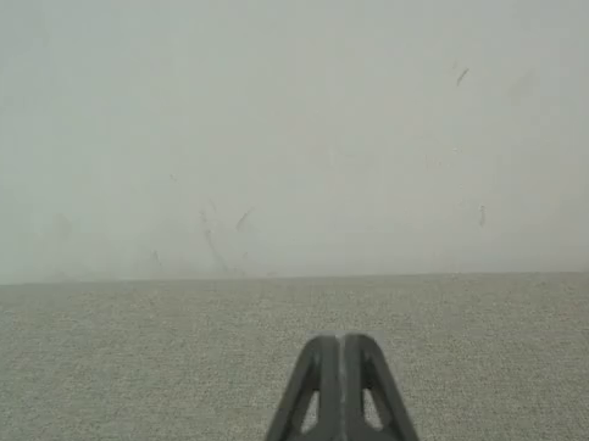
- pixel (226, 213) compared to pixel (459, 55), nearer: pixel (459, 55)
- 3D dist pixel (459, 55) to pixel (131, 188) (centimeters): 32
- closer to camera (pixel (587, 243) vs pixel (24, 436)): pixel (24, 436)
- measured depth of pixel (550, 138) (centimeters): 52
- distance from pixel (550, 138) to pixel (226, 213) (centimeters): 31
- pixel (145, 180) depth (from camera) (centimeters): 59
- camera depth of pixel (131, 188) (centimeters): 59
